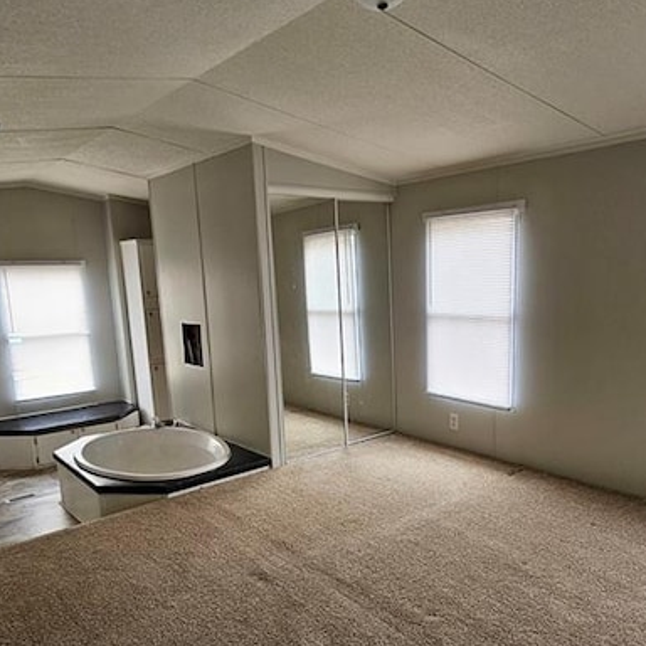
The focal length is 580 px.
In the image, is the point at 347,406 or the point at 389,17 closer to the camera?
the point at 389,17

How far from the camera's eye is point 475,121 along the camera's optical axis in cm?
349

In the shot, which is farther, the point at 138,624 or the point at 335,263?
the point at 335,263

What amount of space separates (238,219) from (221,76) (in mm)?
1326

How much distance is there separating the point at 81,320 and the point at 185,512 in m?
3.65

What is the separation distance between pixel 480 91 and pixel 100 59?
1.80 meters

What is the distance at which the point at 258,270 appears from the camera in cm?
418

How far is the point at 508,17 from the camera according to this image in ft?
7.71

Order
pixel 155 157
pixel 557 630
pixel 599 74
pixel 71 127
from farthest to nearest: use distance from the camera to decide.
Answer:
pixel 155 157
pixel 71 127
pixel 599 74
pixel 557 630

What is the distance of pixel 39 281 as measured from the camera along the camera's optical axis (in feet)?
20.5

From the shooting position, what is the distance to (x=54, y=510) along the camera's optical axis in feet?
14.8

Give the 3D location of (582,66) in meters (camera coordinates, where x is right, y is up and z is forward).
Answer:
(1.18, 1.14, 2.71)

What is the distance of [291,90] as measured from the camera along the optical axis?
10.7 feet

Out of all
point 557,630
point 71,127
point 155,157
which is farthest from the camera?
point 155,157

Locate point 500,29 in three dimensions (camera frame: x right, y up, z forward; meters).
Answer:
(0.72, 1.16, 2.45)

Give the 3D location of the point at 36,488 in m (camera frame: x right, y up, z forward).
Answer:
(-2.51, -1.48, 5.04)

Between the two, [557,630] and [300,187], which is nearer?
[557,630]

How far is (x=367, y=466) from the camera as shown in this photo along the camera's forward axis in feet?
14.1

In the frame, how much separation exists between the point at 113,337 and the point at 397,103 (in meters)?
4.65

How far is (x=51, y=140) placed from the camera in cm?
420

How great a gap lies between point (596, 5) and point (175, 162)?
3455 millimetres

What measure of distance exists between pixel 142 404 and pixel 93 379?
2.30ft

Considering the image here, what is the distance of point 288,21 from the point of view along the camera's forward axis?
8.21ft
